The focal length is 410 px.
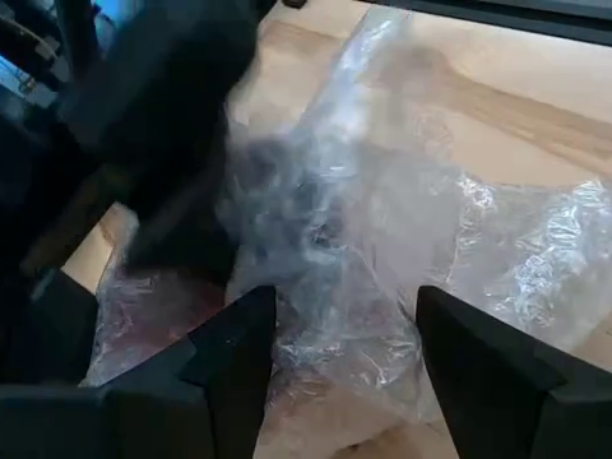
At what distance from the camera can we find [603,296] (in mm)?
139

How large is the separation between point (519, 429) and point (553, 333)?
0.304 ft

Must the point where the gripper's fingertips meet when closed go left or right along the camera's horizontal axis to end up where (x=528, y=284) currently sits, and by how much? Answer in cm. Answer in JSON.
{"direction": "right", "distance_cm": 6.7}

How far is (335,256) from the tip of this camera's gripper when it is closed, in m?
0.016

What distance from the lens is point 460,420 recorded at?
8.2cm

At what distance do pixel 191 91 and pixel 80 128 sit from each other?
23mm

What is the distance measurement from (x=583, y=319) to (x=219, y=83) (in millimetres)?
140

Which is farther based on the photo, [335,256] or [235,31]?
[335,256]

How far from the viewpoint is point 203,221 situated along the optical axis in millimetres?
123

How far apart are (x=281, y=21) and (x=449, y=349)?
32.1 cm

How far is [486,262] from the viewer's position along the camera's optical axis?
150mm

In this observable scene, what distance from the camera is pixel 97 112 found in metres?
0.083

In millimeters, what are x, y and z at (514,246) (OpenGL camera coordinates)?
(76, -6, -149)

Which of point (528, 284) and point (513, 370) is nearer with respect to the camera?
point (513, 370)

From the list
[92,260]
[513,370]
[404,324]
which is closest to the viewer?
[513,370]

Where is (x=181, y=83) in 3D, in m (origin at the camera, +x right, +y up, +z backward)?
(-0.025, 0.029, -0.083)

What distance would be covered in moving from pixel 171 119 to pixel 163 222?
0.128 feet

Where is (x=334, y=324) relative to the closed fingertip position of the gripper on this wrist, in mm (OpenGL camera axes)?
(-4, -6, -3)

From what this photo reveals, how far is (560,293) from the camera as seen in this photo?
0.142 meters

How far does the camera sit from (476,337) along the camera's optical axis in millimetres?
76

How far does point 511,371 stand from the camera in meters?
0.065

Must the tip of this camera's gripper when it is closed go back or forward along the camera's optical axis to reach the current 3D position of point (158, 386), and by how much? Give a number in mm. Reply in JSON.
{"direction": "back", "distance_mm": 52}

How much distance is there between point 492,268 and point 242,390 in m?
0.110

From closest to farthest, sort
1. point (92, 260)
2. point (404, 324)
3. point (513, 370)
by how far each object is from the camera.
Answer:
1. point (513, 370)
2. point (404, 324)
3. point (92, 260)

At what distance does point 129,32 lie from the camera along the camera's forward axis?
0.077 meters

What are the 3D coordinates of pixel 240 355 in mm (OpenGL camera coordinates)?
(-11, -22, -71)

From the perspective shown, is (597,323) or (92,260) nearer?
(597,323)
